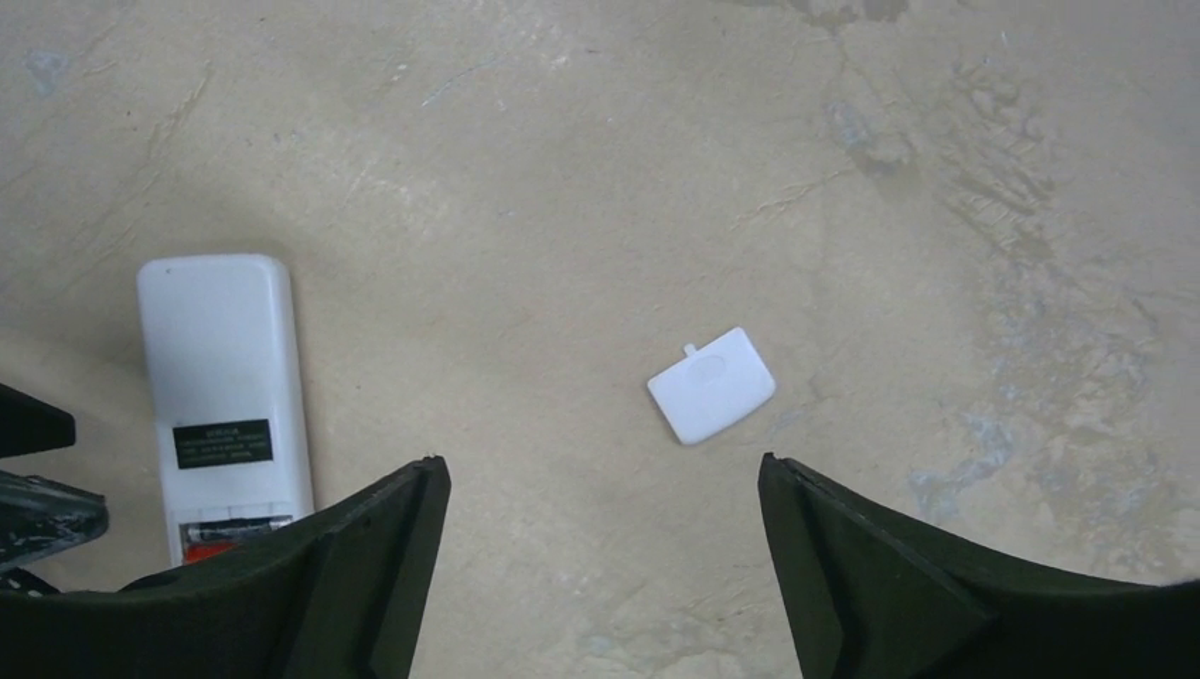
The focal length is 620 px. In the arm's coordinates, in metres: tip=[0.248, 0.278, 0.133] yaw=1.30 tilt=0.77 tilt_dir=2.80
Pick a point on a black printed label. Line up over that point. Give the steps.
Black printed label: pixel (231, 442)
Going straight down, the gripper lands at: (588, 395)
Gap right in the picture ≈ -0.140 m
Gap up in the picture ≈ -0.015 m
Picture right, in the arm's axes = (cos(yaw), sin(yaw)) = (cos(1.30), sin(1.30)) = (0.267, 0.964)
Picture up, in the arm's axes = (-sin(yaw), cos(yaw)) = (-0.964, 0.267)
Move = gap right * picture right + gap up * picture up = -0.140 * (0.267, 0.964) + (-0.015) * (-0.964, 0.267) = (-0.023, -0.139) m
Goal = tip + move = (0.248, 0.278) + (-0.023, -0.139) = (0.225, 0.139) m
Distance to move = sqrt((-0.023)^2 + (-0.139)^2) = 0.141 m
Lined up already (within 0.02 m)? 0.141 >= 0.02, so no
